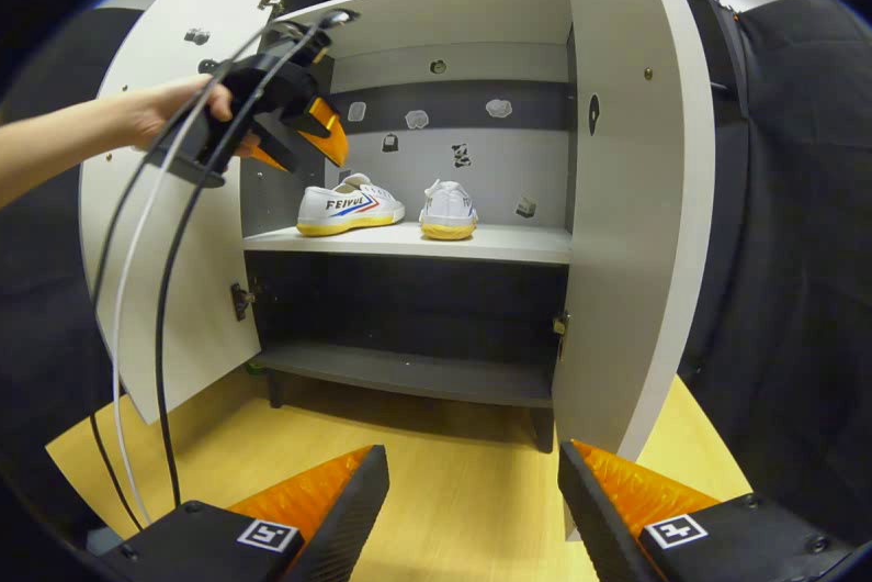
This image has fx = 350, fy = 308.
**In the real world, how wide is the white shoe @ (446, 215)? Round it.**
Around 6 centimetres

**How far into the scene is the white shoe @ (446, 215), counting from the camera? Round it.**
Around 40 centimetres

